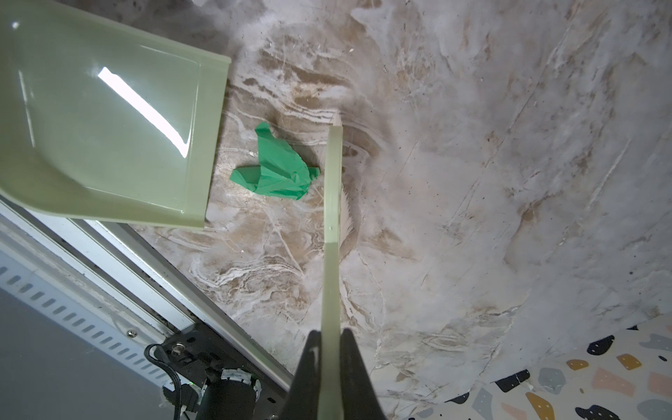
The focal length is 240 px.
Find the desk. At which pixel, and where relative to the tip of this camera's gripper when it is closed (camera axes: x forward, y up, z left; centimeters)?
(473, 181), offset (12.4, 7.3, -13.3)

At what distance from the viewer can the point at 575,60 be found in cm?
18.2

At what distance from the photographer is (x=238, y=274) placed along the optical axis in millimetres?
240

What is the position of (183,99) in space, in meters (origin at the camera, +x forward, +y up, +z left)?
(0.170, 0.074, 0.106)

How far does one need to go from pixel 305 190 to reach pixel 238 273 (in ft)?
0.372

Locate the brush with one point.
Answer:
(333, 189)

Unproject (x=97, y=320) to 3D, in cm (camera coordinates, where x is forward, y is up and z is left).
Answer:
(24.8, -11.0, 24.5)

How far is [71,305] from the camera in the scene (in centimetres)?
23.7

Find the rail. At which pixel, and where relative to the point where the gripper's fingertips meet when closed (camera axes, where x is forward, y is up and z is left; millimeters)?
(145,261), offset (133, 2, 177)

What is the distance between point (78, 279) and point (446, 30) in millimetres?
373

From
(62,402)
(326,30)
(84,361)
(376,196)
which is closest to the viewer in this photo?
(326,30)

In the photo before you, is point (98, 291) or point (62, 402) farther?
point (62, 402)

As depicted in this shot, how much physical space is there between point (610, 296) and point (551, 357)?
11.6 centimetres

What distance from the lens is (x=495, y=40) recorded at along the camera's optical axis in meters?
0.171

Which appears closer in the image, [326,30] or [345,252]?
[326,30]

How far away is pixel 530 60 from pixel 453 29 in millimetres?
68

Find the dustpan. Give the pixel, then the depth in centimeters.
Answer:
(108,120), 16.8 centimeters

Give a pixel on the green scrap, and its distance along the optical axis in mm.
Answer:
[278, 174], 176 mm

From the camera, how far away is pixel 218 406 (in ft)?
0.874

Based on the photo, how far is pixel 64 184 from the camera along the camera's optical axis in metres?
0.175

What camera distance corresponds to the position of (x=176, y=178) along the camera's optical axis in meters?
0.193

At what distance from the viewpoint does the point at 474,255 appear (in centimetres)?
25.5
